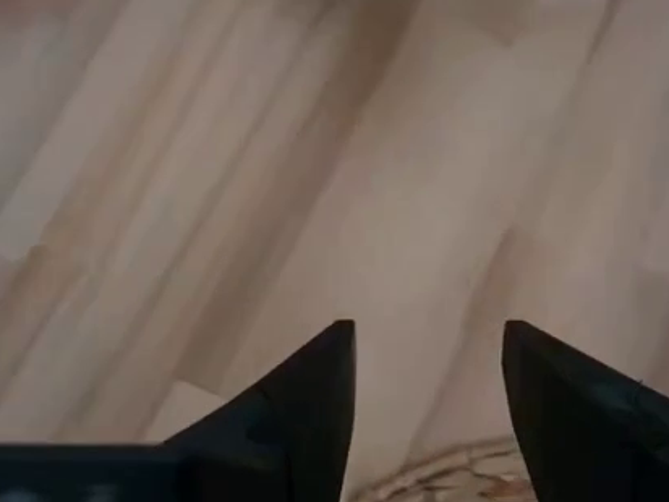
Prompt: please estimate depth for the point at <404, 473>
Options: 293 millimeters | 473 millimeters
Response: 293 millimeters

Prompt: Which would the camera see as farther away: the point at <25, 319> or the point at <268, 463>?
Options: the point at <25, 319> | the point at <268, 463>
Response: the point at <25, 319>

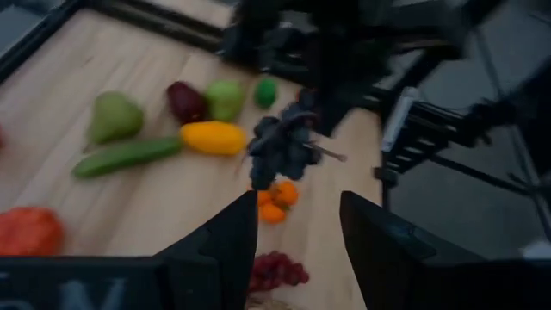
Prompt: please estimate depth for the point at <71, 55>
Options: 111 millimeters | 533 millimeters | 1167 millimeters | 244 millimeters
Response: 533 millimeters

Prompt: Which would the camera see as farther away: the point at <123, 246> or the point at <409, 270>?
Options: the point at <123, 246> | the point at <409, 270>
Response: the point at <123, 246>

